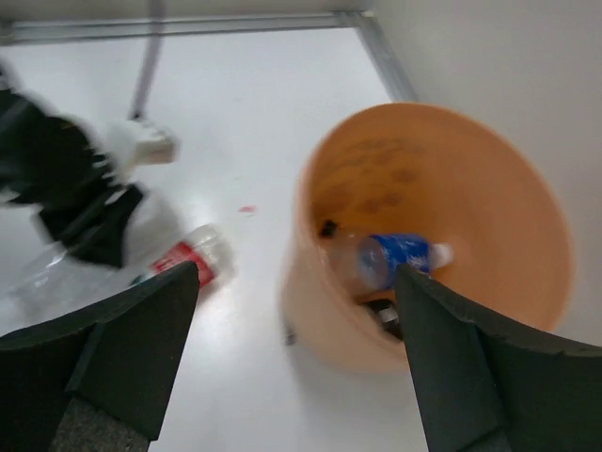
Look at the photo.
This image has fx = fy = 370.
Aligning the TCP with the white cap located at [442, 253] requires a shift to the right.
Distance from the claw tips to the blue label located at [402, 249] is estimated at 273 millimetres.
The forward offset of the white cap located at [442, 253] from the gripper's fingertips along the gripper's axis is 168 millimetres.
